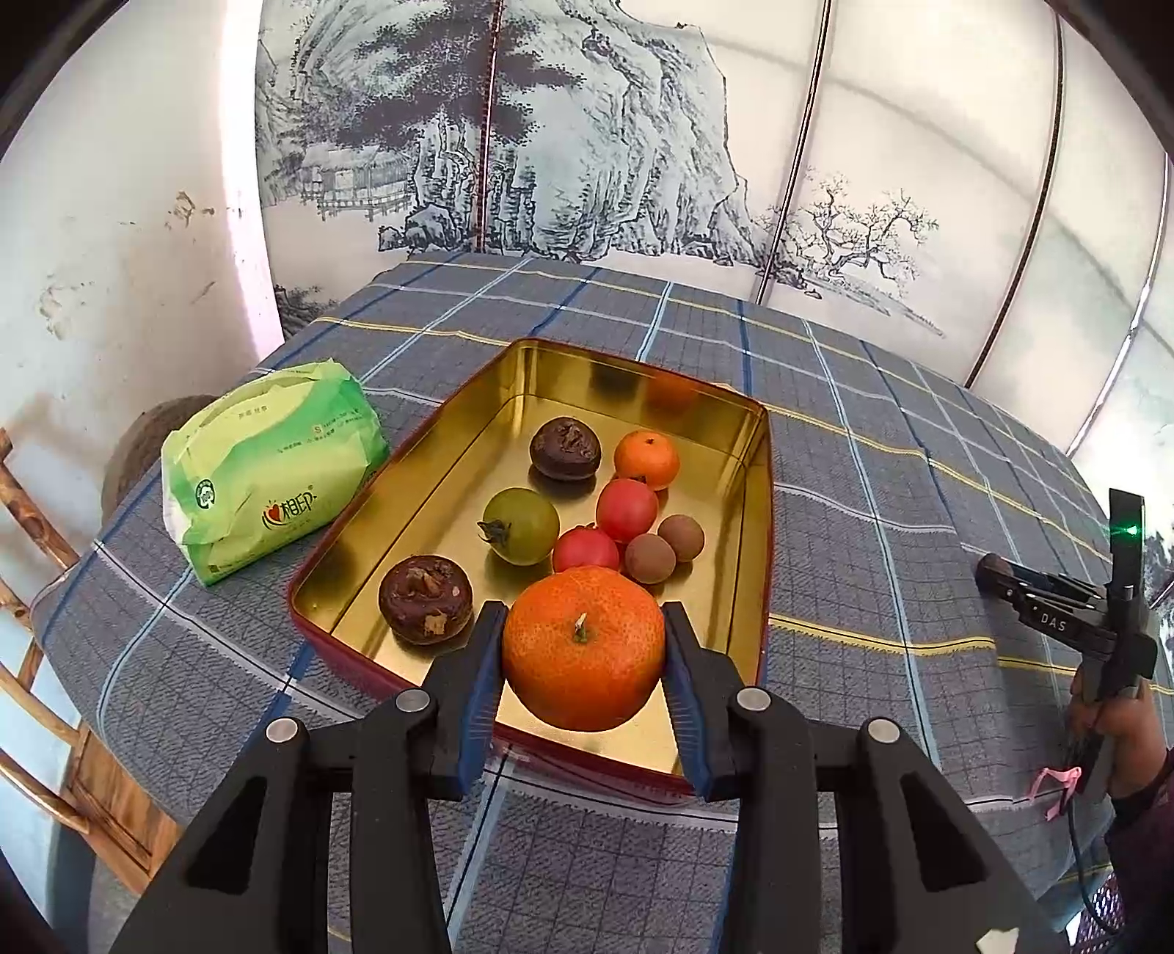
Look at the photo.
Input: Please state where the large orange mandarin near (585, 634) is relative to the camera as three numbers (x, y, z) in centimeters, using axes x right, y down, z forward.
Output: 0.0, 2.9, 9.5
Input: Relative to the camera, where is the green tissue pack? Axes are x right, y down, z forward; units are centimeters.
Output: -15.4, -1.8, 18.4
